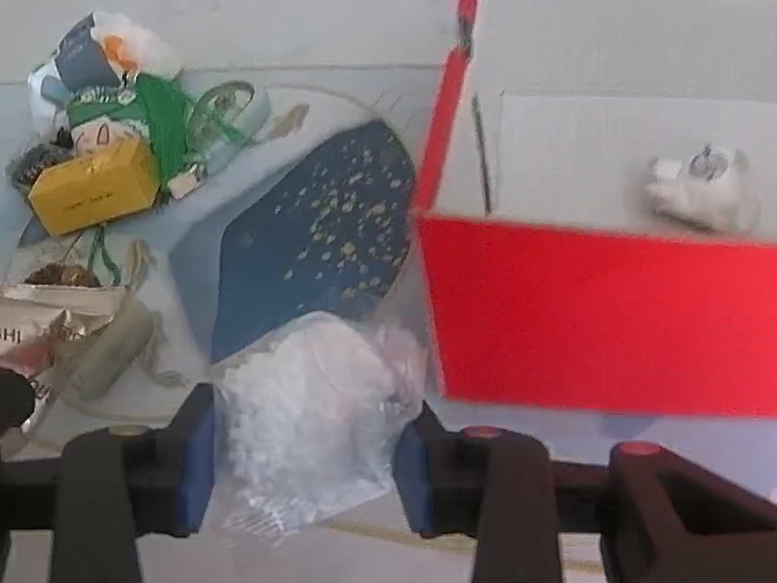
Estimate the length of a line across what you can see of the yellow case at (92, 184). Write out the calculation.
Physical size ≈ 4.2 cm
Opposite edges: (83, 156), (106, 222)
Size in pixels = √((106 - 83)² + (222 - 156)²) = 70 px
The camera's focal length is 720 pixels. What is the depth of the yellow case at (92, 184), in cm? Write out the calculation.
Distance = focal length × physical size / size in pixels = 720 × 4.2 / 70 = 43.2 cm
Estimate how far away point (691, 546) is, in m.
0.062
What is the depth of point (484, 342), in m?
0.245
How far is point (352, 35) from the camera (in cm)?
49.8
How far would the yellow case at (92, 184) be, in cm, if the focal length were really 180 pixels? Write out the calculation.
Distance = focal length × physical size / size in pixels = 180 × 4.2 / 70 = 10.8 cm
